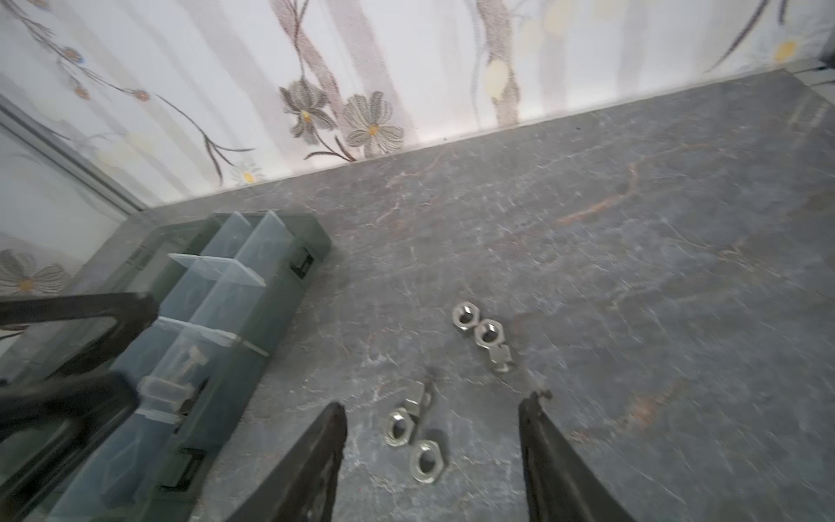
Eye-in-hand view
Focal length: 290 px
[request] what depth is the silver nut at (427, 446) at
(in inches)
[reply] 8.8 in.
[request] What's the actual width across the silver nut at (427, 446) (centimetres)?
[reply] 2.5 cm.
